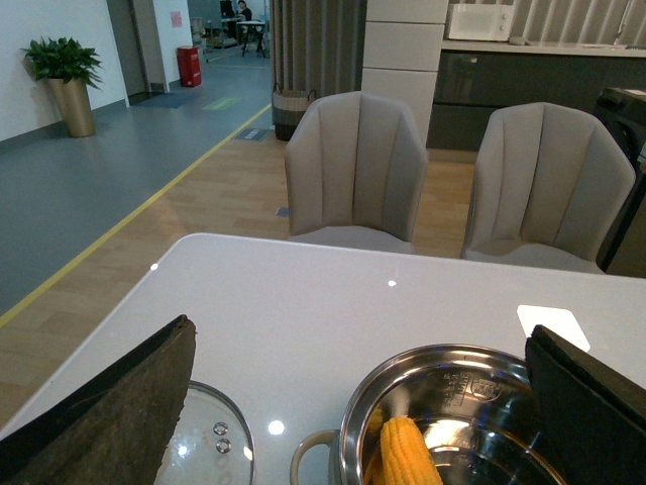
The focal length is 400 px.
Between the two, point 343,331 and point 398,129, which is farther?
point 398,129

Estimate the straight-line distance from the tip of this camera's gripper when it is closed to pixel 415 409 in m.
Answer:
0.330

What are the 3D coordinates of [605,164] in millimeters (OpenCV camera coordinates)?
(846, -251, 1192)

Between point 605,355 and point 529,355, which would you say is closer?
point 529,355

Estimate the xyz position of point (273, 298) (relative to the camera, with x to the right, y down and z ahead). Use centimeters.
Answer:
(-8.5, 8.7, 69.9)

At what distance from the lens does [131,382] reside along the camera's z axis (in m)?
0.074

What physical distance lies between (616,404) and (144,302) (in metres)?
0.711

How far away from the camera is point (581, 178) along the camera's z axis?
1253mm

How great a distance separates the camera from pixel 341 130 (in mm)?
1370

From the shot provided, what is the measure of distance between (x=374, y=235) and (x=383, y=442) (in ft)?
3.688

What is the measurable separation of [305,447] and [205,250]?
574 mm

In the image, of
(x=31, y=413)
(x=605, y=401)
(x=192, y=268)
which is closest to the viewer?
(x=605, y=401)

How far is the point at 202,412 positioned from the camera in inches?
19.49

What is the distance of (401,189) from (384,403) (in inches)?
42.18

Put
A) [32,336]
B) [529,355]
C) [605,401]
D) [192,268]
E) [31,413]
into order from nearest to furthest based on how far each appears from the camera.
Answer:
1. [605,401]
2. [529,355]
3. [31,413]
4. [192,268]
5. [32,336]

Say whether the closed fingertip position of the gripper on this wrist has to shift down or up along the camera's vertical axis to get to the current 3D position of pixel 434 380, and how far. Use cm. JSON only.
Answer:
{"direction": "down", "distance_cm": 10.6}

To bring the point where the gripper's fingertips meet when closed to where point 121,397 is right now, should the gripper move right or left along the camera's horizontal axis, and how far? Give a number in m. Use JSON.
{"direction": "left", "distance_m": 0.044}

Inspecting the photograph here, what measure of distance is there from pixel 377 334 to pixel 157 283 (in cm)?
40.6

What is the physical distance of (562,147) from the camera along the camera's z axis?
49.29 inches

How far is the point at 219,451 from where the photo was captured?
45.0 centimetres

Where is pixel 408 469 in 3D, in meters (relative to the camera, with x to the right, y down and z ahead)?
(0.071, 0.181, 0.328)

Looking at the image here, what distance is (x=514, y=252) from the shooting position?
4.479 ft

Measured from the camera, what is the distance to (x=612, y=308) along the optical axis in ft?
2.210

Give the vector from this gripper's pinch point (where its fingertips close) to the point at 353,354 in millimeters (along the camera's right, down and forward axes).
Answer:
(37, 132, 483)

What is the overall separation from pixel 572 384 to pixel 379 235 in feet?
4.536

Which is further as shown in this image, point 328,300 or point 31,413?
point 328,300

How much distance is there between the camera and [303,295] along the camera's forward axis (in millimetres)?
705
